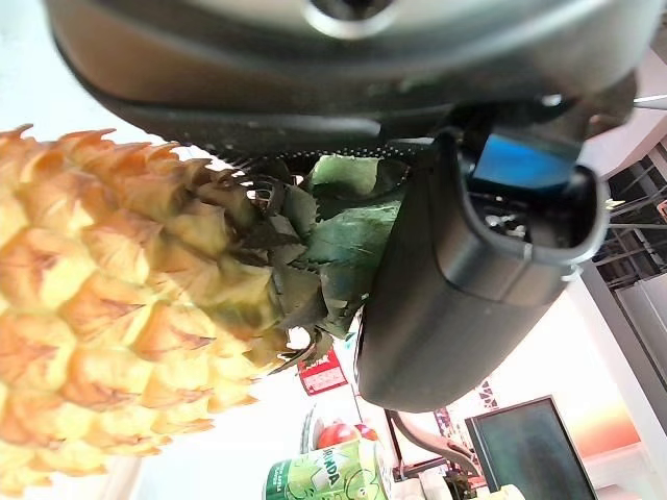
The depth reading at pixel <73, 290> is 69mm.
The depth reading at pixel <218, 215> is 79mm.
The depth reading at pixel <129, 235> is 73mm.
